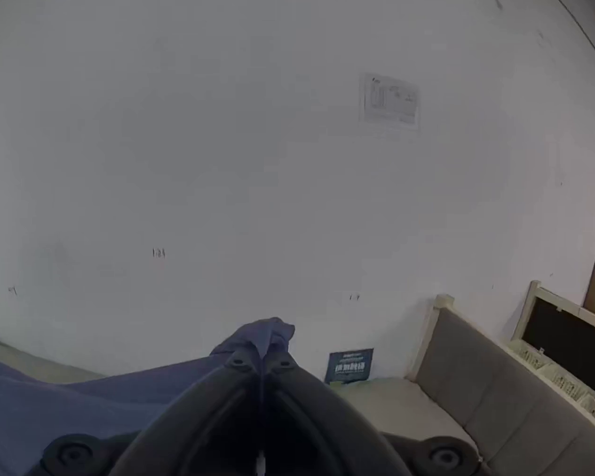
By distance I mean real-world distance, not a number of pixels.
- need distance the spot at (417, 63) to the spot at (43, 155)
- 123 cm.
- What is the distance between the camera and the spot at (417, 63)?
- 72 cm.
- What's the spatial distance between the spot at (265, 10) and the spot at (200, 242)?
- 71 cm.
- In terms of depth, which comes first from the camera: the spot at (43, 155) or the spot at (402, 33)?
- The spot at (43, 155).
- Give the 3D distance separating the spot at (120, 282) and the spot at (402, 33).
- 121 cm.
